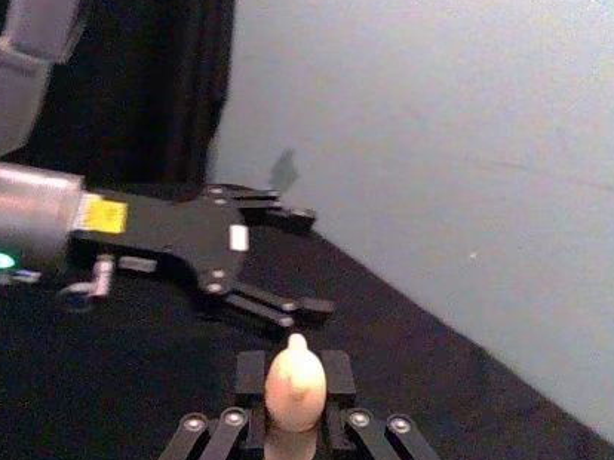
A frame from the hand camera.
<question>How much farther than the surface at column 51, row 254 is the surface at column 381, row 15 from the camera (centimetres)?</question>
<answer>33.2cm</answer>
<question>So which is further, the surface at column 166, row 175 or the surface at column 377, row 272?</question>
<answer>The surface at column 166, row 175</answer>
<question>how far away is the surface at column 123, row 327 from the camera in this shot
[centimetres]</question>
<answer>48.2cm</answer>
